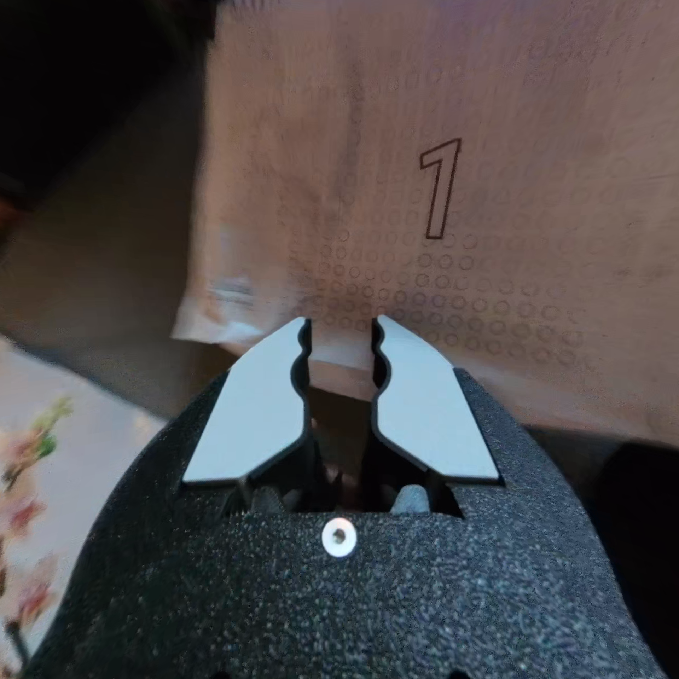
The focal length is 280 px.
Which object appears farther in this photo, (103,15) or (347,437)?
(103,15)

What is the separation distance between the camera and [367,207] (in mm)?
136

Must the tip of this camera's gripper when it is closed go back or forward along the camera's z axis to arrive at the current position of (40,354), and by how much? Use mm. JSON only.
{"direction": "forward", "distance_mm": 54}

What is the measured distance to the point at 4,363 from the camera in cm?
19.9

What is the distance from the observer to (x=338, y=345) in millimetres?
140

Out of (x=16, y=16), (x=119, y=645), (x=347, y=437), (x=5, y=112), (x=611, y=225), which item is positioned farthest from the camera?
(x=5, y=112)

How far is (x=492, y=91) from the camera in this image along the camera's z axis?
11.8 cm

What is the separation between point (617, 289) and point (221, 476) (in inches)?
5.56

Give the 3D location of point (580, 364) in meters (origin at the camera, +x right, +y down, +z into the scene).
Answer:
(0.092, 0.009, 0.108)

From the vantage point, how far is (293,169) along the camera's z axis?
0.147m

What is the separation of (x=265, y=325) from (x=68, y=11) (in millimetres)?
240

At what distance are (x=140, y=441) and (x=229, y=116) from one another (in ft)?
0.624

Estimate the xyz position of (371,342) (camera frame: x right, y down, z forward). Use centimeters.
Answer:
(1.4, 0.1, 12.7)

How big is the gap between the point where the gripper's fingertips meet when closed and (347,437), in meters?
0.059

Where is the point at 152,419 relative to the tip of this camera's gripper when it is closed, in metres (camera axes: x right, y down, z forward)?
(-0.111, 0.056, 0.025)

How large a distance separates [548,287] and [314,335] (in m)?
0.101

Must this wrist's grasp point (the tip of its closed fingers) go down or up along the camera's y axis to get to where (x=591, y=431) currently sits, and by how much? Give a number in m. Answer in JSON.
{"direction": "down", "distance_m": 0.047}

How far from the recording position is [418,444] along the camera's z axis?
0.070 meters

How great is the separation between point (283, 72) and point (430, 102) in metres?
0.078

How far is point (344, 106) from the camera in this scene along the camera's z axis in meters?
0.140

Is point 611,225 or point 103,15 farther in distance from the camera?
point 103,15

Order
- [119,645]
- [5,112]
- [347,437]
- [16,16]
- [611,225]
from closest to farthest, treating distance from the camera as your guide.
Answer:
[119,645] < [611,225] < [347,437] < [16,16] < [5,112]

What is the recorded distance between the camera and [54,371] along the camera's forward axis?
7.46 inches

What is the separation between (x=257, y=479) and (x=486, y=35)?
0.183 meters

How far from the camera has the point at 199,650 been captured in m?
0.039

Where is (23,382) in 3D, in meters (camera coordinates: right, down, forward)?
(-0.214, 0.029, 0.193)

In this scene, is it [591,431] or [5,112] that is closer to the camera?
[591,431]
